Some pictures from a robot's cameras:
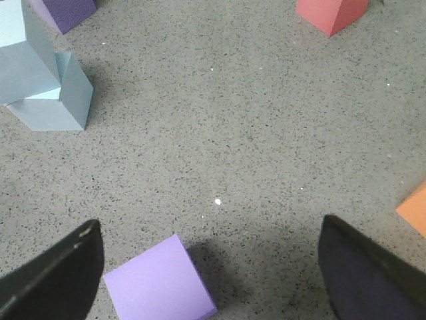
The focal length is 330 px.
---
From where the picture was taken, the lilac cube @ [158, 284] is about 24 cm away.
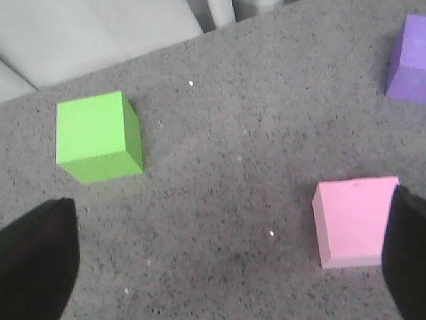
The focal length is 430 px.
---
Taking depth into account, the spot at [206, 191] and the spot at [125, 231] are 8 cm apart.
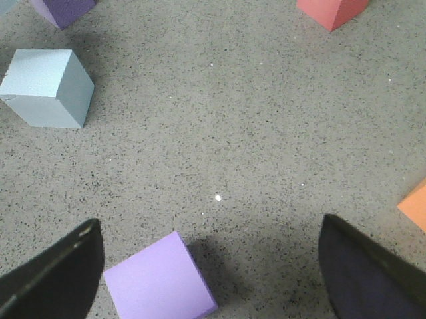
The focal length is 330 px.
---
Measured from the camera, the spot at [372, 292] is 8 cm away.
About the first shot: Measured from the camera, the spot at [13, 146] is 37 cm away.
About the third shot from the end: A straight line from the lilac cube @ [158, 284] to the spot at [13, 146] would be 25 cm long.
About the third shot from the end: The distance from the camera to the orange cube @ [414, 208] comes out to 28 cm.
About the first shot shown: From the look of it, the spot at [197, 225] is 31 cm from the camera.
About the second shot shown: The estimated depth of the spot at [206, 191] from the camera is 42 cm.
